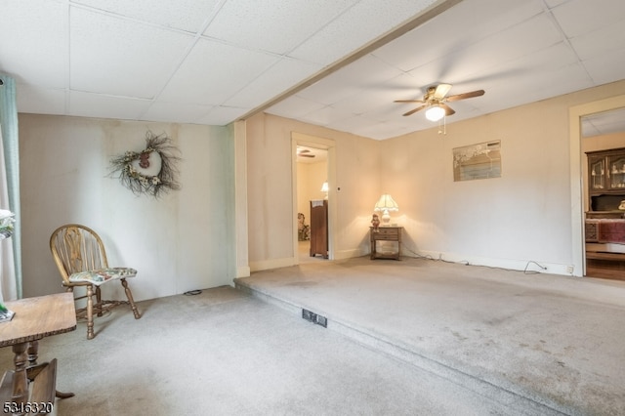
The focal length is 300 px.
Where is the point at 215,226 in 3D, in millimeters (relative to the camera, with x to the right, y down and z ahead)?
(-1414, 263, 4309)

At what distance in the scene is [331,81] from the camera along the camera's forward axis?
346 centimetres

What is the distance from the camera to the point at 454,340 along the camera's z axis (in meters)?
2.10

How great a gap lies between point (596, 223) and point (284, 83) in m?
7.34

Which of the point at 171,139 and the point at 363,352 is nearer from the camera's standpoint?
the point at 363,352

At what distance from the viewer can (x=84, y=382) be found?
1960 mm

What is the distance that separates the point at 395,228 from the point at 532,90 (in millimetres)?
2858

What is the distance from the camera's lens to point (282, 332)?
2.70m

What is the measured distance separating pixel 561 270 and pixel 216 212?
16.2 feet

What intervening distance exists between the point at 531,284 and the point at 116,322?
15.4 feet

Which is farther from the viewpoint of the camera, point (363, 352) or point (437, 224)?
point (437, 224)

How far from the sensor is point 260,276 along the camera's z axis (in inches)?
163

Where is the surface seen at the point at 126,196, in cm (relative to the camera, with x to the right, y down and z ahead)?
(-232, -14, 369)

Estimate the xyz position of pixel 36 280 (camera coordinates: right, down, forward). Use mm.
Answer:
(-2949, 778, 3166)

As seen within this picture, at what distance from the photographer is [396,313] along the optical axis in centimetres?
264

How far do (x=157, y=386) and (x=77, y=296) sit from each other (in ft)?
7.17

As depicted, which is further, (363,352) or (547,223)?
(547,223)

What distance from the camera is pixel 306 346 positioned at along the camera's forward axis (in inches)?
95.4

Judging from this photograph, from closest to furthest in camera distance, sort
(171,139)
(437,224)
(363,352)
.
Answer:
(363,352), (171,139), (437,224)

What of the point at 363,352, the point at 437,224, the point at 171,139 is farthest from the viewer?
the point at 437,224

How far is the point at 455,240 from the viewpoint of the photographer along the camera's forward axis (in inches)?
206

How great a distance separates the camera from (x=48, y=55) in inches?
84.5

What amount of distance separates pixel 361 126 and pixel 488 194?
7.90 ft
